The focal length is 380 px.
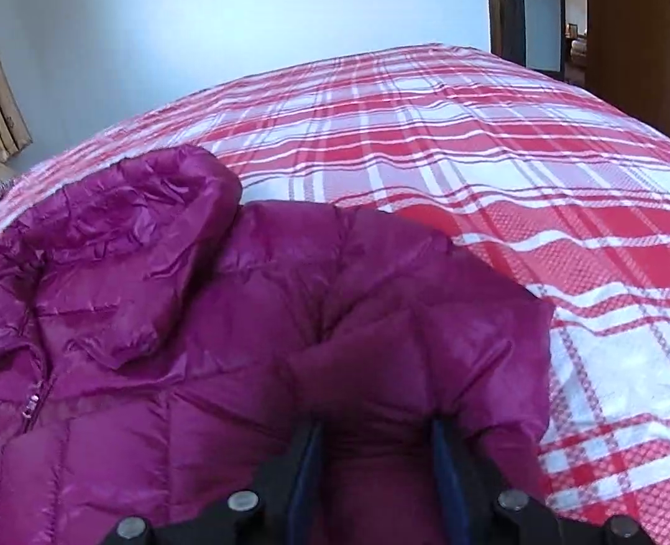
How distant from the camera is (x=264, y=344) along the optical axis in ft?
0.445

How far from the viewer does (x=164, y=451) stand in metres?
0.106

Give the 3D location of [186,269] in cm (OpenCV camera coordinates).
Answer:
(-6.2, -0.3, 15.0)

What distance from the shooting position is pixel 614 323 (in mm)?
123

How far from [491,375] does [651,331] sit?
0.088 meters

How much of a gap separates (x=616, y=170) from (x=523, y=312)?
8.80 inches

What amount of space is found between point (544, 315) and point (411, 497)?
0.068m

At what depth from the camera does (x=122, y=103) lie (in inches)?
70.81

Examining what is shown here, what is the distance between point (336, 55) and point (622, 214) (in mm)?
1944

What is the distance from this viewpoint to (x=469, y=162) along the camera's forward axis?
0.845 ft

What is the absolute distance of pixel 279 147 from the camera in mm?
354

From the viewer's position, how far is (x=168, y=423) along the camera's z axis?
0.386 feet

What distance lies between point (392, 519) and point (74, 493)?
0.107 meters

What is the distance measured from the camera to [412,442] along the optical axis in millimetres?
102

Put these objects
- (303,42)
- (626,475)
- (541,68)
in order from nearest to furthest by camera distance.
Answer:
(626,475) → (303,42) → (541,68)

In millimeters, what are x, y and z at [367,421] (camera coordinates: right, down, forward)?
(9, 44, 106)

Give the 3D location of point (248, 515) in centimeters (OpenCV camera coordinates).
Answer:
(-1.9, 4.8, 6.4)

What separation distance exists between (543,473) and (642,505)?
3.6cm

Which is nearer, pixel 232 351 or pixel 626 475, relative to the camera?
pixel 626 475

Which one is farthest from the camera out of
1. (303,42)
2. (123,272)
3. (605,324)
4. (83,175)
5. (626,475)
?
(303,42)

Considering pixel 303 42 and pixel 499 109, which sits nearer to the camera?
pixel 499 109

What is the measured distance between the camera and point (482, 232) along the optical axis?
187 mm

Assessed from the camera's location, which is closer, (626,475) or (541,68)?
(626,475)
